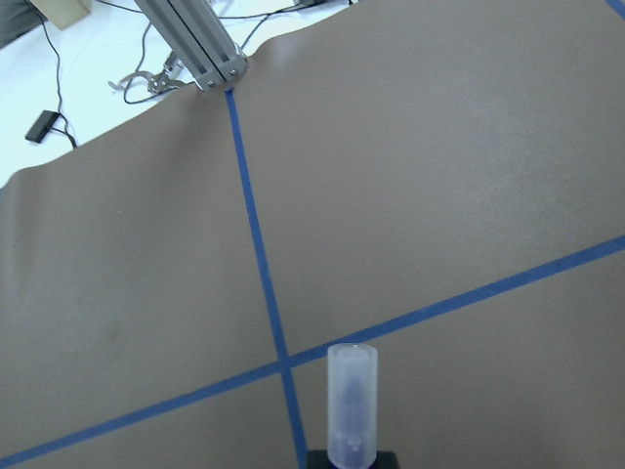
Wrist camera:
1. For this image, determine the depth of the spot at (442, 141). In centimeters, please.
About 45.4 centimeters.
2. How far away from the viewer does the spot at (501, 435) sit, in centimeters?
Approximately 31.6 centimeters.
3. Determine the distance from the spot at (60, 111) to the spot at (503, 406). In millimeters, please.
Around 993 millimeters, point to point.
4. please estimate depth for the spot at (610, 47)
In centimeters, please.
Approximately 42.7 centimeters.
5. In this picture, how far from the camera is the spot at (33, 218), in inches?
I'd estimate 26.7 inches.
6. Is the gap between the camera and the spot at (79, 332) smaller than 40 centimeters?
no
